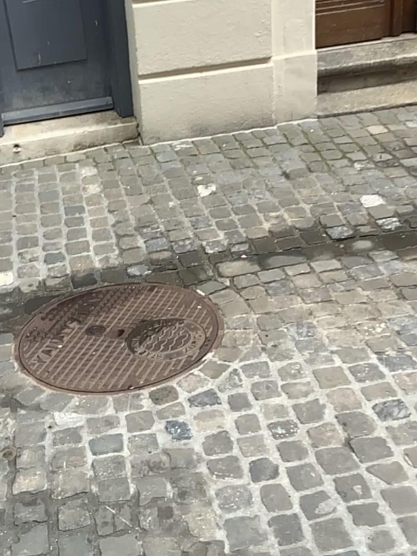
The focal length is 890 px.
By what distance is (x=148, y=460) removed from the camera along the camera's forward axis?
244cm

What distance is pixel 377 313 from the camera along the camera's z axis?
9.85 ft

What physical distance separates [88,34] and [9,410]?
2332mm

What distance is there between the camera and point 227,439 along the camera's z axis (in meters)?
2.49

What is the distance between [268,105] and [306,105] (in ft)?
0.71

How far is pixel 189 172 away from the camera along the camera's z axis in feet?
13.5

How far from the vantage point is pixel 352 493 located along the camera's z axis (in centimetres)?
225

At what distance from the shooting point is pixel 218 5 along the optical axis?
4165 mm

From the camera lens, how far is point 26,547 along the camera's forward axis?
2.17 metres

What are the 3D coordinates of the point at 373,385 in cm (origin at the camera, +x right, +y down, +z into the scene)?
(48, 31, 265)

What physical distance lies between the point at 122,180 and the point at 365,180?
3.59 ft

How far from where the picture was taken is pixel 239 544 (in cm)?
214

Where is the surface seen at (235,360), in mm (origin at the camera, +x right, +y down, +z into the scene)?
(84, 257, 2840)

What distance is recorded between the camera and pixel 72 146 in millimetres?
4380

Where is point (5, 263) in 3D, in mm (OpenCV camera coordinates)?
(-808, -55, 3518)

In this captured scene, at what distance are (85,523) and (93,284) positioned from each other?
1262 mm
